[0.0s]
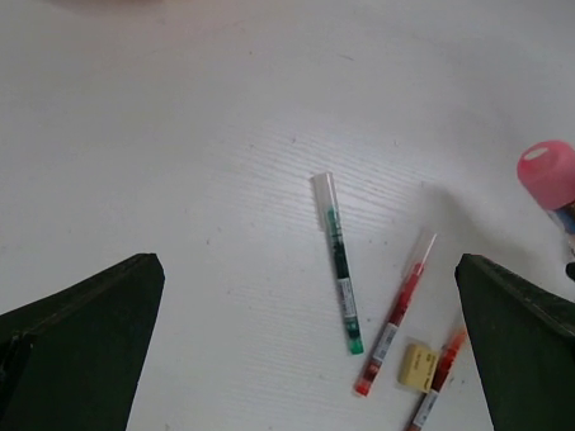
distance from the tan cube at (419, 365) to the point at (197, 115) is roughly 0.255 m
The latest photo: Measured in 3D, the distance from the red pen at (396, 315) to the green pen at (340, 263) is 0.061 m.
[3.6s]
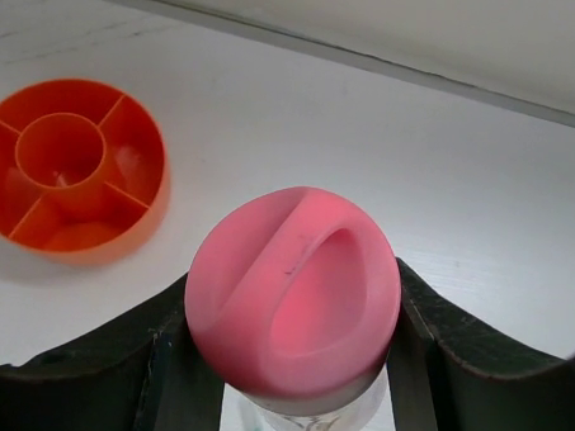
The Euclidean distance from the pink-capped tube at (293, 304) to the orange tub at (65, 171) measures 0.402 m.
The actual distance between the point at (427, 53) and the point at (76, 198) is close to 0.422 m.
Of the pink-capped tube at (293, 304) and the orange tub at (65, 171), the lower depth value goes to the pink-capped tube.
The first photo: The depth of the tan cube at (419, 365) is 0.378 m.
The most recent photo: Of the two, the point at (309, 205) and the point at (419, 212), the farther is the point at (419, 212).
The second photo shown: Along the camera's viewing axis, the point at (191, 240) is 0.497 m out.
